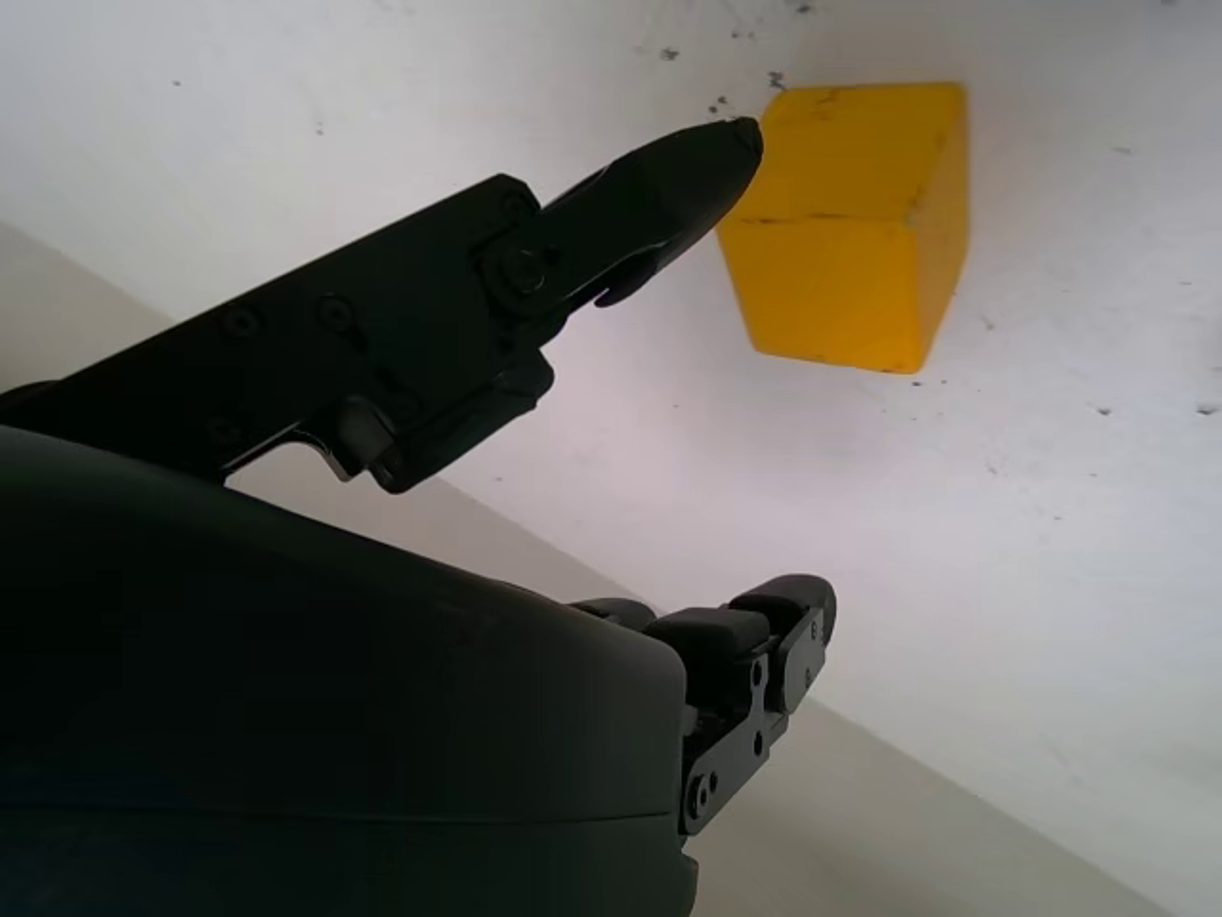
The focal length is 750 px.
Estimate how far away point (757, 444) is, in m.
0.357
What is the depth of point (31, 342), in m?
0.709
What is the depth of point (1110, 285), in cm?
20.1
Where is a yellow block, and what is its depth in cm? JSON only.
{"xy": [846, 234], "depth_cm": 16.3}
